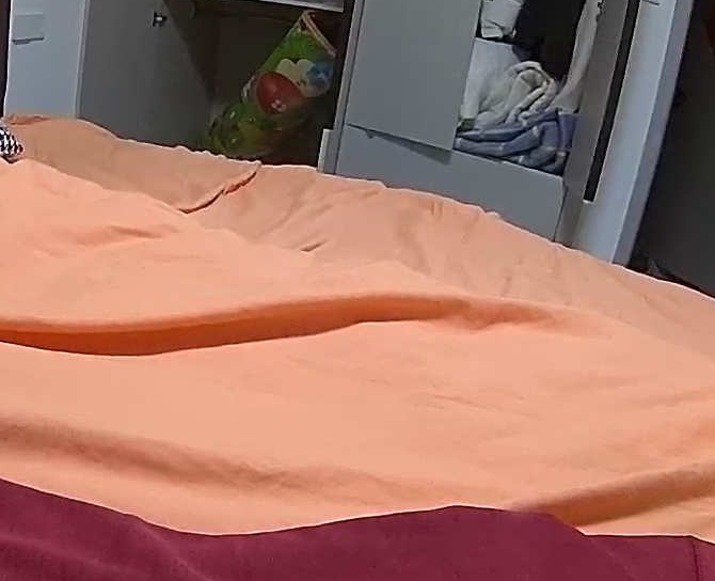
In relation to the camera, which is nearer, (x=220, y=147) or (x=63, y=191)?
(x=63, y=191)

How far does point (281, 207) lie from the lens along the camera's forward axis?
58.39 inches

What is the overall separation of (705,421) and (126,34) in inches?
112.45

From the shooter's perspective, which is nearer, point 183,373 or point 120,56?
point 183,373

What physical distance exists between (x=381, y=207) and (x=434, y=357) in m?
1.015

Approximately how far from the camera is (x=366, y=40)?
286.7cm

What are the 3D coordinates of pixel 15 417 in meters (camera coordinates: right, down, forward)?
(-0.171, 0.059, 0.370)

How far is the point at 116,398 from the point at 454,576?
212 millimetres

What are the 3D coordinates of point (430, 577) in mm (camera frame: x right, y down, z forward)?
(35, 128, 342)

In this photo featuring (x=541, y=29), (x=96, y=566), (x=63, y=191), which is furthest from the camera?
(x=541, y=29)

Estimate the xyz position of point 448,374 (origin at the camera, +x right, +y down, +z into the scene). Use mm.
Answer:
(67, 60, 579)

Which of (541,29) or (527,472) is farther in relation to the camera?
(541,29)

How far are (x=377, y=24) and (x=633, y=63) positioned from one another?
0.924 metres

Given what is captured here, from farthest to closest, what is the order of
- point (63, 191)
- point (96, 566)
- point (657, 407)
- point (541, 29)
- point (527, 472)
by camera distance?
1. point (541, 29)
2. point (63, 191)
3. point (657, 407)
4. point (527, 472)
5. point (96, 566)

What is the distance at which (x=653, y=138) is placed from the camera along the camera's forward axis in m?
2.721

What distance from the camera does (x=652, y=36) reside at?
8.593 feet

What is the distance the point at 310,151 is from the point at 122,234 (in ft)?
8.261

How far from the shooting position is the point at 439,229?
1535 millimetres

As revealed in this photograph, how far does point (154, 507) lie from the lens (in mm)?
360

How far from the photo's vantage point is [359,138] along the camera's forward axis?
2969 millimetres

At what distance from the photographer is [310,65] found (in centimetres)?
295.9

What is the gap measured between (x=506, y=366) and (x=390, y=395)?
0.133 metres

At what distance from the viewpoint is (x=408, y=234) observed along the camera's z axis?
1.439 metres
